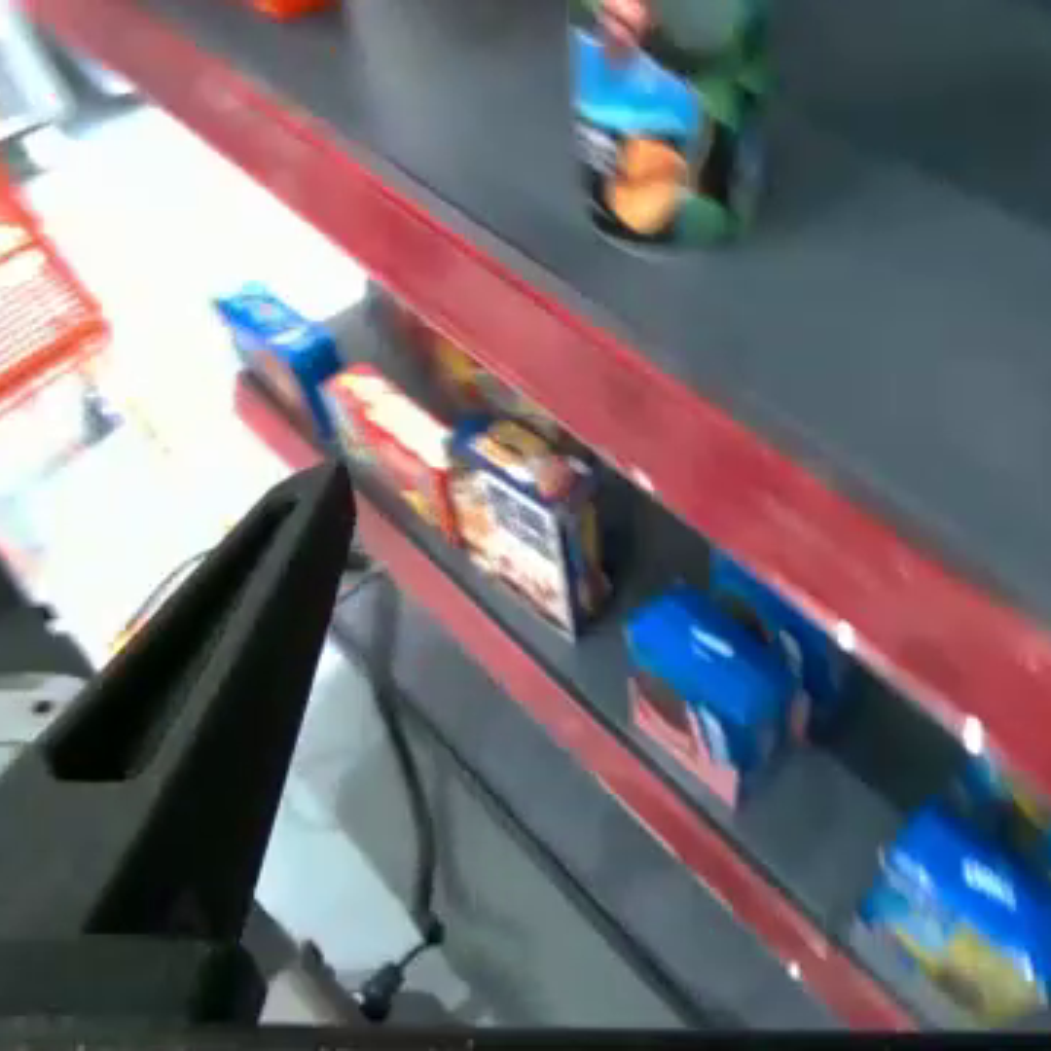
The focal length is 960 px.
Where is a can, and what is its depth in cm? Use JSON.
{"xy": [667, 54], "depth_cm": 28.7}
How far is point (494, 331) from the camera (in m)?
0.35
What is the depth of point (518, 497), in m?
0.58
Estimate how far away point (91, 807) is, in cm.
7.3
